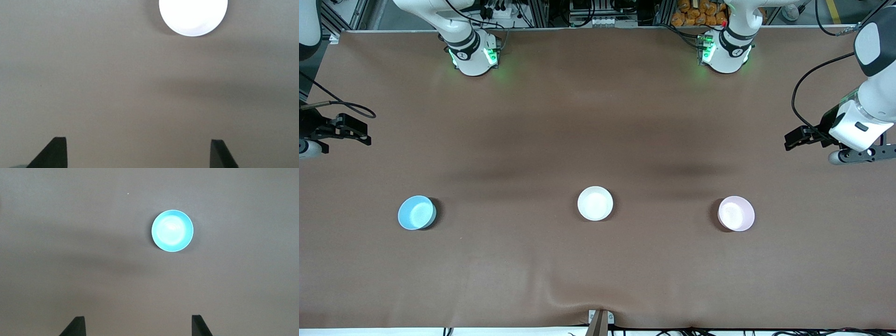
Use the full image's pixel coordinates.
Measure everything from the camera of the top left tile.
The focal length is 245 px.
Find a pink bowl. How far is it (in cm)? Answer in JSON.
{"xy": [193, 1], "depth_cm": 46.4}
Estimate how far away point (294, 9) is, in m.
0.465
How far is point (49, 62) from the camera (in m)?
0.494
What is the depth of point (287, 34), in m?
0.474
